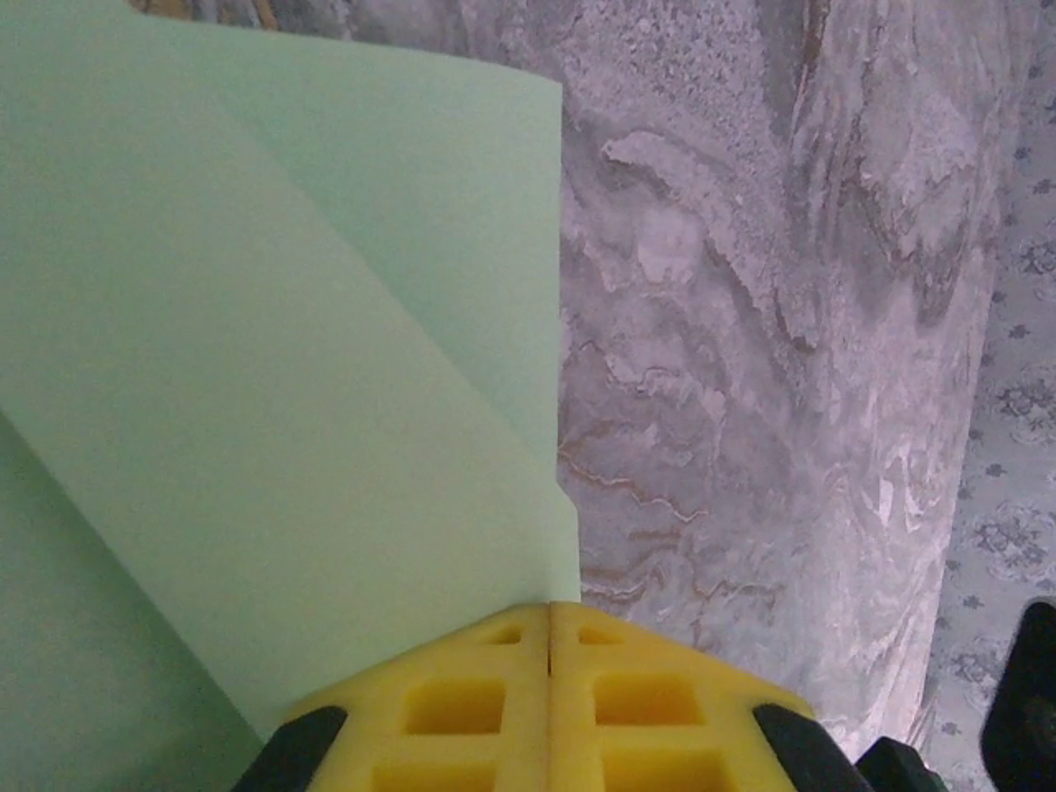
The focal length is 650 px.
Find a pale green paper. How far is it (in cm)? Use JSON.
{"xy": [281, 452], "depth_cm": 6.5}
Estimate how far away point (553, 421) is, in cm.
10.2
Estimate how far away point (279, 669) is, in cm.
6.6
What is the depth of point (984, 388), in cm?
54.2
